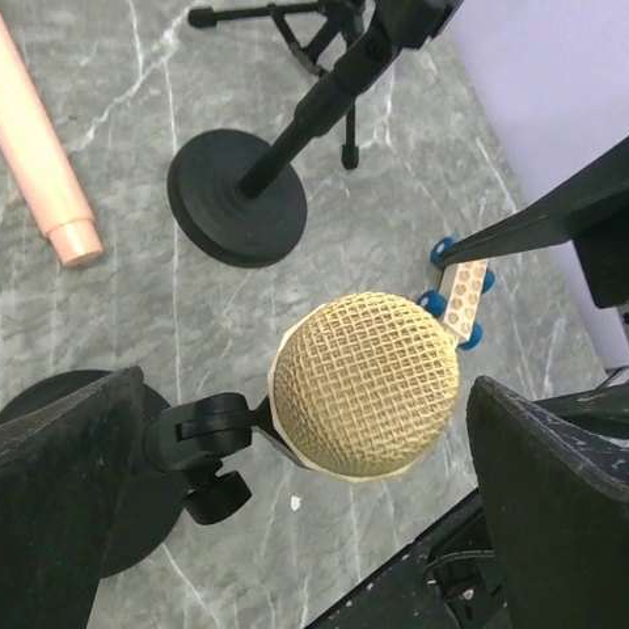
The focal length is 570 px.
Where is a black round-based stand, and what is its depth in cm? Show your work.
Pixel: (245, 228)
Edge pixels: (184, 146), (288, 250)
Apparent size = √((288 - 184)² + (250 - 146)²) = 147 px
Physical size ≈ 10.6 cm
Depth = focal length · physical size / apparent size = 570 · 10.6 / 147 = 41.1 cm
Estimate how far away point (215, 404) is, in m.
0.181
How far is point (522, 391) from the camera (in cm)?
55.3
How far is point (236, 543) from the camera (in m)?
0.358
